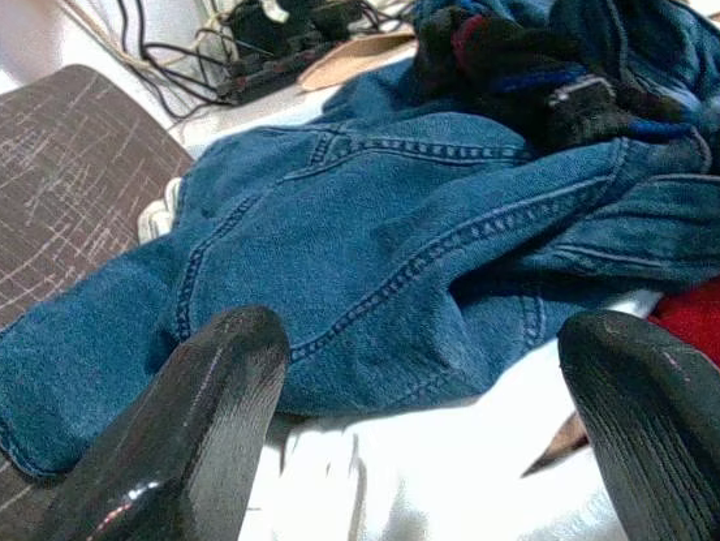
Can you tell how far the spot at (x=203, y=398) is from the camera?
Estimated at 69 mm.
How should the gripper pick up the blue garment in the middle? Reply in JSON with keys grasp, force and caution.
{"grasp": "pinch a raised fold of the fabric", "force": "firm, cloth won't break", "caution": "lift slowly, other items may be tangled with it or lying on it"}
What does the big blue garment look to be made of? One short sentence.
It looks like denim with stitched seams.
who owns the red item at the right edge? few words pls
Can't tell from the photo.
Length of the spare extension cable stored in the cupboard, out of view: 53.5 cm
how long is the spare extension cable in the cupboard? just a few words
53.5 cm
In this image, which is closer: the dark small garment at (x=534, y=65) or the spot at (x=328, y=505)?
Going with the spot at (x=328, y=505).
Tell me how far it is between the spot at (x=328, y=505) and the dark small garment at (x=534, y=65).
Roughly 214 mm.
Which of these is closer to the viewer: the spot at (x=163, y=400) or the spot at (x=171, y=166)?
The spot at (x=163, y=400) is in front.
